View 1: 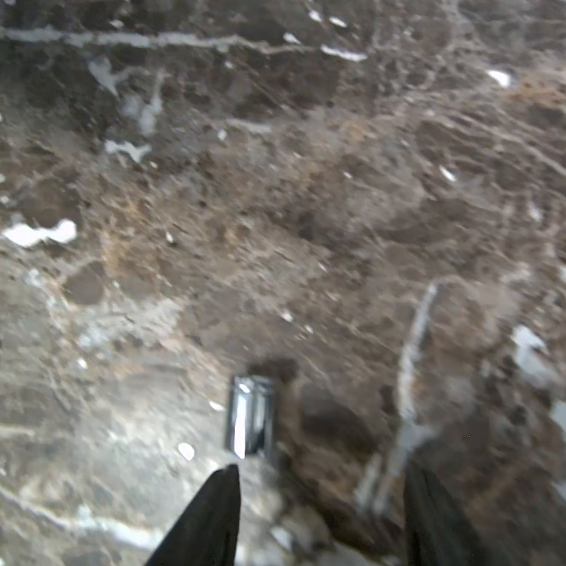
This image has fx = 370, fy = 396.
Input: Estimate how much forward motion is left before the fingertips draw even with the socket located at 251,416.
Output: 0.016 meters
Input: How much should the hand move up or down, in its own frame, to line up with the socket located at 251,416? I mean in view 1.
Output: up by 0.005 meters
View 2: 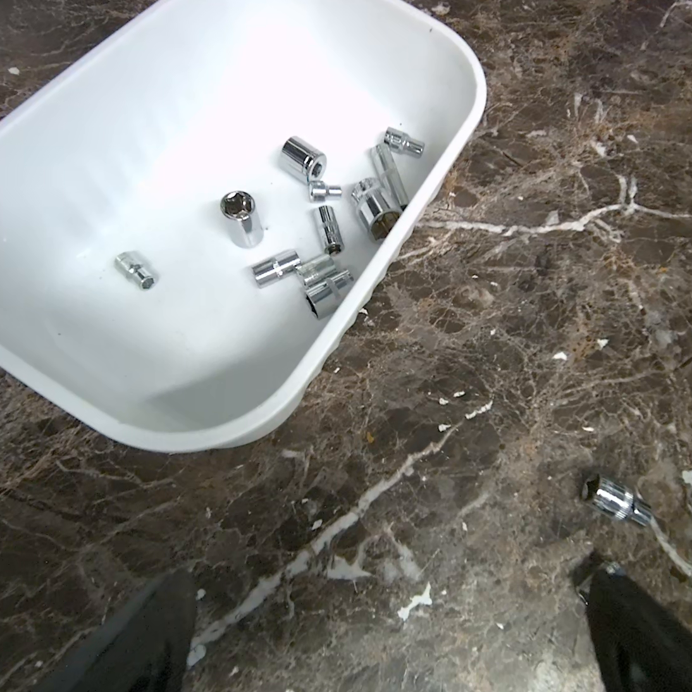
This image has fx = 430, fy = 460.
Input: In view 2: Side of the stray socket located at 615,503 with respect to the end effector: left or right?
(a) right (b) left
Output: a
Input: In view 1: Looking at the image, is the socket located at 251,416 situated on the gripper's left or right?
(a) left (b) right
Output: a
